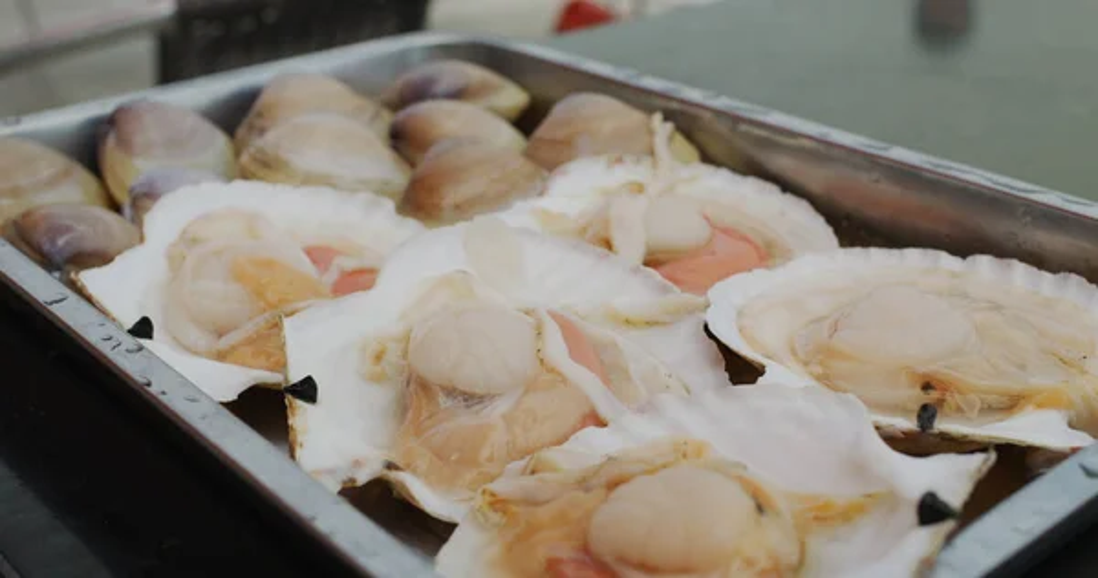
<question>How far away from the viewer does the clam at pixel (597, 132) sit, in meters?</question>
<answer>It's 0.551 m away.</answer>
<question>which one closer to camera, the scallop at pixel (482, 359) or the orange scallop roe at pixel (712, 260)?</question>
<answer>The scallop is nearer.</answer>
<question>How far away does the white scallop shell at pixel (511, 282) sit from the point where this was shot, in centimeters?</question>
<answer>45.6 cm.</answer>
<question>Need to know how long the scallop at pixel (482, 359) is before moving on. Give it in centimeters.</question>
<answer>Probably 10.5 cm.</answer>
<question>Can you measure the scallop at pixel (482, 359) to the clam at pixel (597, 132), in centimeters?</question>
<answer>~16.7 cm</answer>
